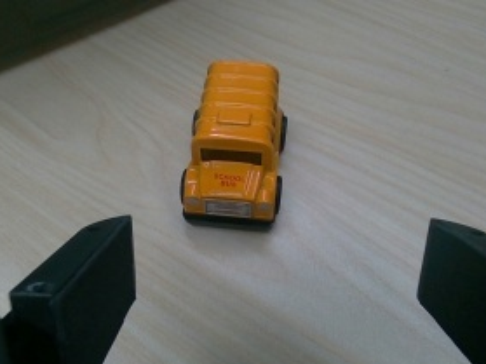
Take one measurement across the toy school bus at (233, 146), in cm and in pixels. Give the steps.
True size ≈ 6.5 cm
Opposite edges: (228, 218), (241, 62)
Size in the image = √((241 - 228)² + (218 - 62)²) = 157 px
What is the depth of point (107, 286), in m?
0.078
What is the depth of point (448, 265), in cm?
8.6
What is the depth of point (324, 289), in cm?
14.5
